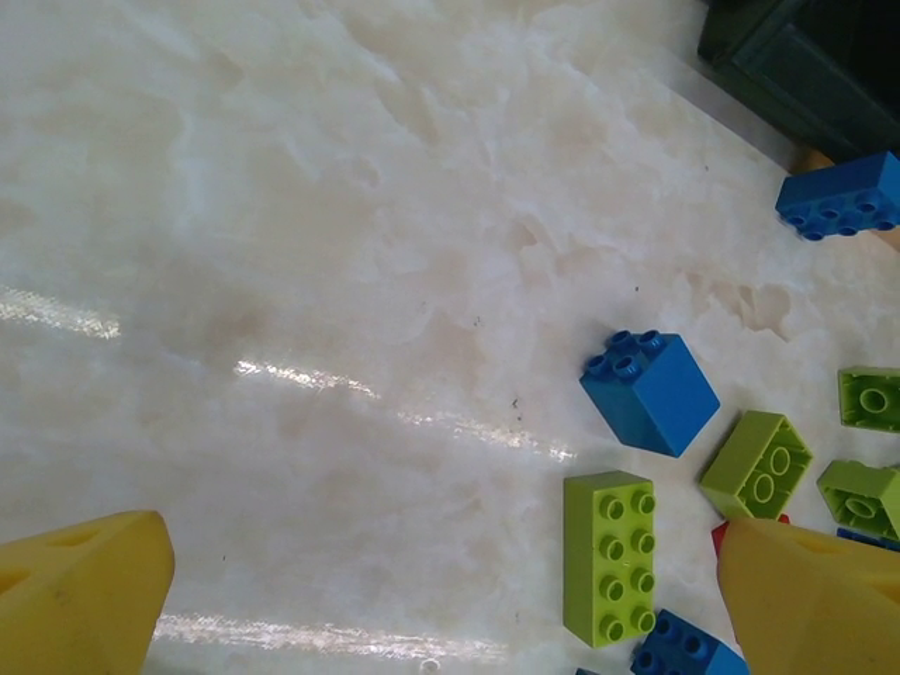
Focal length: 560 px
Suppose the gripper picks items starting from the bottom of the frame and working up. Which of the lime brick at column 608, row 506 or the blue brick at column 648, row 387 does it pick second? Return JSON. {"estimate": "the blue brick"}
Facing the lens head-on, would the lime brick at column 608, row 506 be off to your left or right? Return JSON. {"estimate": "left"}
